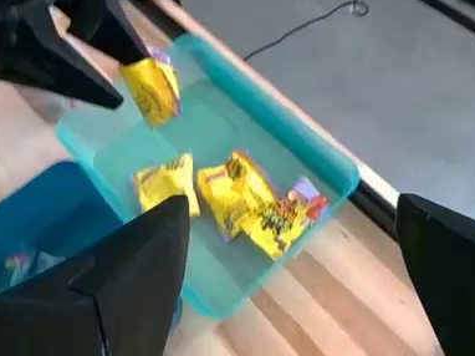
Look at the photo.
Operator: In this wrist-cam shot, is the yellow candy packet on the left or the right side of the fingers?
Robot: left
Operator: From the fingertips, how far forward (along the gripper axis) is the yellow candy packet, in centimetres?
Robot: 19.3
